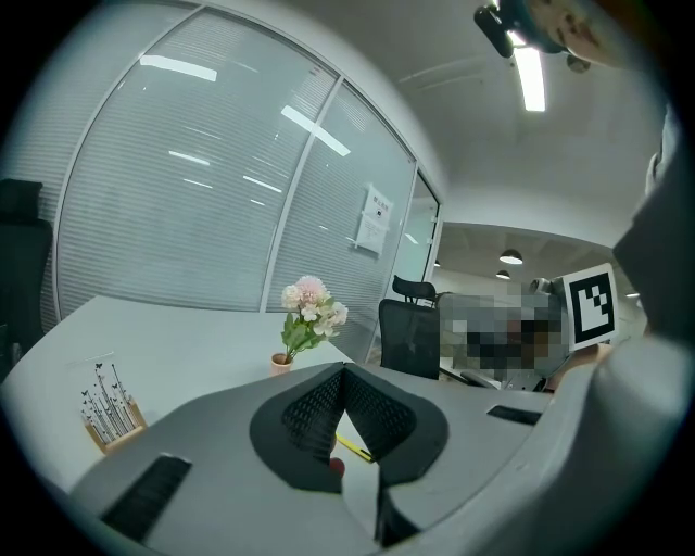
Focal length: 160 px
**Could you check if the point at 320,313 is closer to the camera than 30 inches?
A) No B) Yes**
B)

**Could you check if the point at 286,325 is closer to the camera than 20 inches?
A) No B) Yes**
B)

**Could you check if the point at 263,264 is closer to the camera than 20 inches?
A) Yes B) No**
B)

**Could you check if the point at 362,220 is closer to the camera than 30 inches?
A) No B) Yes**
A)

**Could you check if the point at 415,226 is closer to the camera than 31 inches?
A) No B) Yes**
A)

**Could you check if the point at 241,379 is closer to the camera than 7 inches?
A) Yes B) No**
B)

